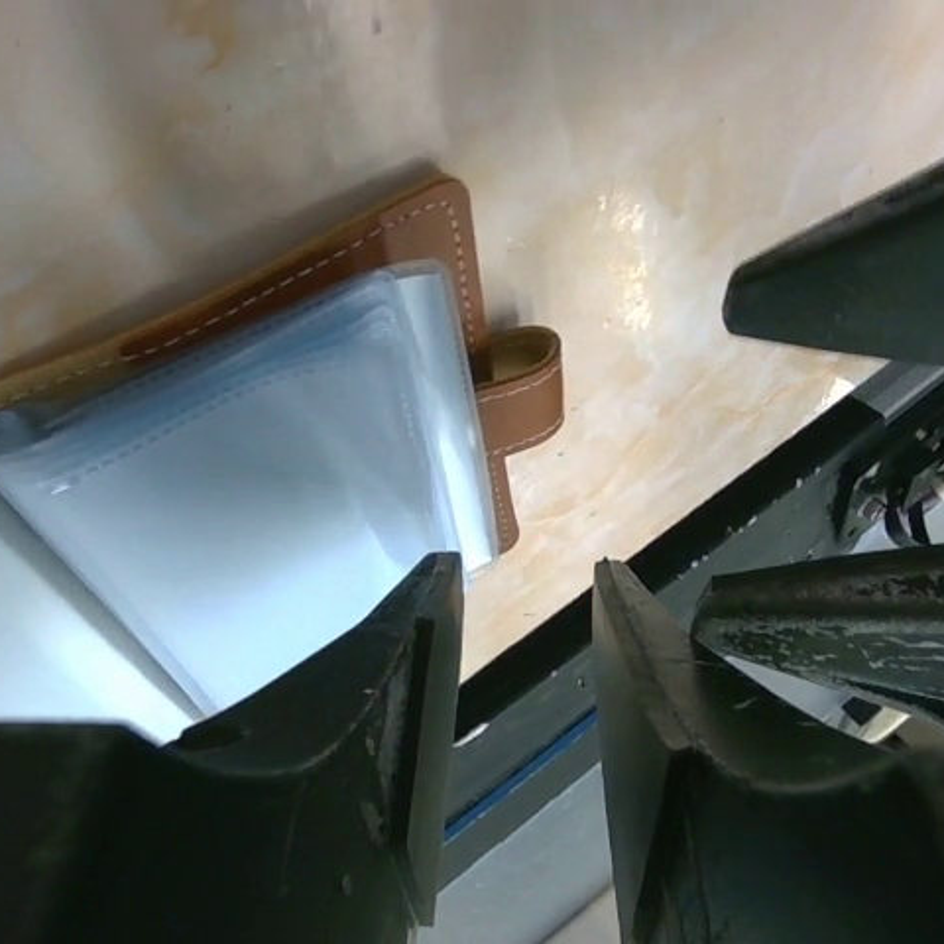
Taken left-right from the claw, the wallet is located 72mm to the left.
